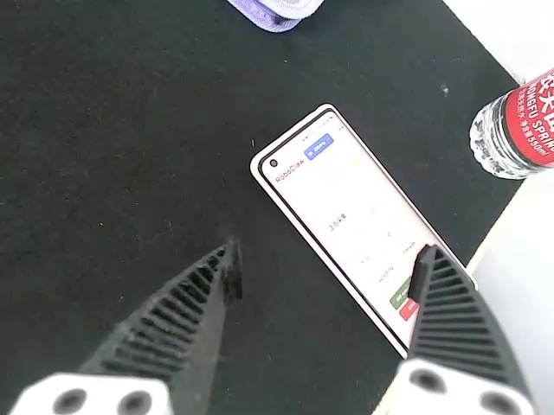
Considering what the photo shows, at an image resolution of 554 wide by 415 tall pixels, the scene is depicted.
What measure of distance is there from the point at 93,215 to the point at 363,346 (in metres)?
0.17

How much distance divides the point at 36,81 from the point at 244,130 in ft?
0.38

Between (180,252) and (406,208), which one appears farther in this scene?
(406,208)

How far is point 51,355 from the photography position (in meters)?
0.18

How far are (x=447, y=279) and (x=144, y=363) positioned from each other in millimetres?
80

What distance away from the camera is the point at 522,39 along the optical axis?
1.050 ft

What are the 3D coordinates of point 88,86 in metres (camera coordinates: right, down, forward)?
(-0.101, -0.064, 0.218)

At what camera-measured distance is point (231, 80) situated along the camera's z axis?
0.24 m

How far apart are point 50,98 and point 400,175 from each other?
0.21 m

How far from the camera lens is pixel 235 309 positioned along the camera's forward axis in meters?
0.22

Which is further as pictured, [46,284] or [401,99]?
[401,99]

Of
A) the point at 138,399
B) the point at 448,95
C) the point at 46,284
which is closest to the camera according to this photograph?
the point at 138,399

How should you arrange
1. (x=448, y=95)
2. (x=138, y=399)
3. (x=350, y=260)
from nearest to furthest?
(x=138, y=399) < (x=350, y=260) < (x=448, y=95)

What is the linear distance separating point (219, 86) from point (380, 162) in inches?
4.57

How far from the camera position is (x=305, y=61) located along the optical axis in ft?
0.86

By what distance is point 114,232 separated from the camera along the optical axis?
206 millimetres

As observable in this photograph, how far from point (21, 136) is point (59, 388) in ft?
0.56

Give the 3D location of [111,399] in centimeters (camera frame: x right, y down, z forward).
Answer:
(-2.9, 3.6, 7.1)

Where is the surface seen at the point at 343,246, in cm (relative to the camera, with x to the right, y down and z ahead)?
(4.3, 2.7, 23.9)

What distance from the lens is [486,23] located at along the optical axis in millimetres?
315

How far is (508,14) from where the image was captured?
1.024ft

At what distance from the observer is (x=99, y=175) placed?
0.21m
